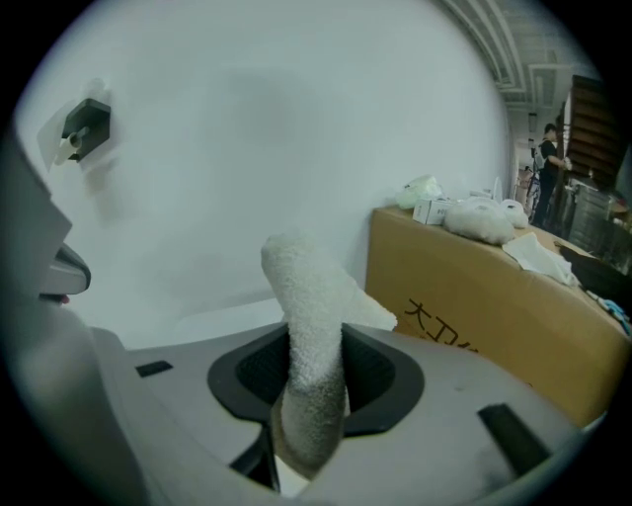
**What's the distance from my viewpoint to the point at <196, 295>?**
386 mm

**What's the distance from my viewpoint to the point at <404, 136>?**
429 mm

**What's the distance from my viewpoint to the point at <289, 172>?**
366 mm

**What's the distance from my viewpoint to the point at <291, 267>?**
106 mm

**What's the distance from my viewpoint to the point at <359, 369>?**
67 mm

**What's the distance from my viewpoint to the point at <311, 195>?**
408 mm

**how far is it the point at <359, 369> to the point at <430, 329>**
394 mm

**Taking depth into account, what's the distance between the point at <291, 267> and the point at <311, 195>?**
345 mm

